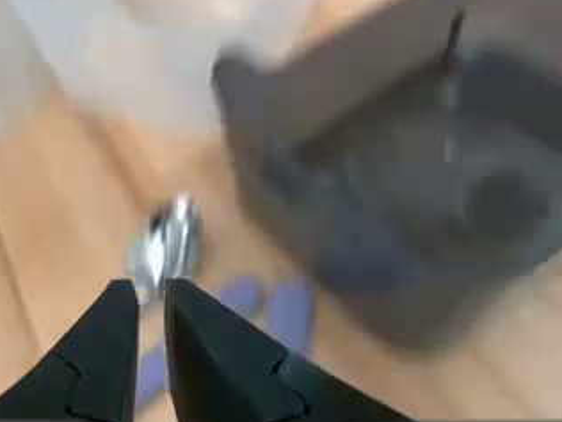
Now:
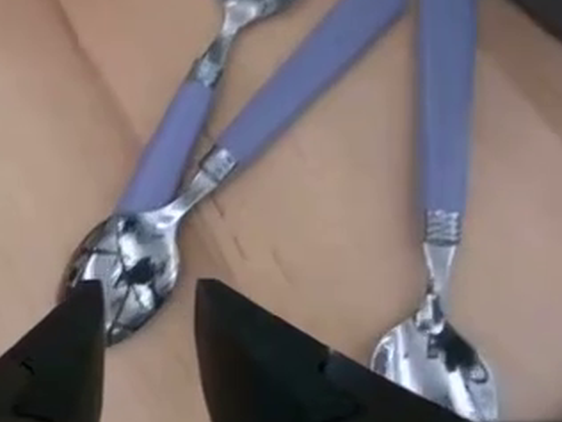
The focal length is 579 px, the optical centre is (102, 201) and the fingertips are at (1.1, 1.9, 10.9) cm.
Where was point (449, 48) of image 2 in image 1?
[291, 326]
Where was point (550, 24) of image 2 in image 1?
[370, 325]
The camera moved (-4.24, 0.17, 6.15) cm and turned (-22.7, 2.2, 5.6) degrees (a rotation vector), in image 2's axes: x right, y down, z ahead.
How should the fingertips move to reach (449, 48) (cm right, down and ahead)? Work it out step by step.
Same point in image 1: (291, 326)
Lens distortion: small
With the camera's turn undone = (291, 326) rotated by (22.7, -2.2, -5.6) degrees = (266, 76)
Disparity in x = 266 − 449 = -183 px
Pixels from centre = 266 − 102 = 164 px
Depth = (focal length × move right − pixels from centre × move ahead) ÷ disparity = (579 × (-4.24) − 164 × 6.15) ÷ (-183) = (-2454.96 − 1008.6) ÷ (-183) = -3463.56 ÷ (-183) = 18.9 cm
Right of the camera ≈ 11.5 cm
Down from the camera ≈ -5.0 cm
Offset = (right, down, depth) − fingertips = (11.5, -5.0, 18.9) − (1.1, 1.9, 10.9) = (10.4, -6.9, 8.0) cm
Would the fingertips close on that exact spot? no
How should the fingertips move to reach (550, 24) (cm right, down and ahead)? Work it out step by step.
Same point in image 1: (370, 325)
Lens distortion: small
With the camera's turn undone = (370, 325) rotated by (22.7, -2.2, -5.6) degrees = (344, 67)
Disparity in x = 344 − 550 = -206 px
Pixels from centre = 344 − 102 = 242 px
Depth = (focal length × move right − pixels from centre × move ahead) ÷ disparity = (579 × (-4.24) − 242 × 6.15) ÷ (-206) = (-2454.96 − 1488.3) ÷ (-206) = -3943.26 ÷ (-206) = 19.1 cm
Right of the camera ≈ 15.0 cm
Down from the camera ≈ -5.9 cm
Offset = (right, down, depth) − fingertips = (15.0, -5.9, 19.1) − (1.1, 1.9, 10.9) = (13.9, -7.8, 8.2) cm
Would the fingertips close on that exact spot? no
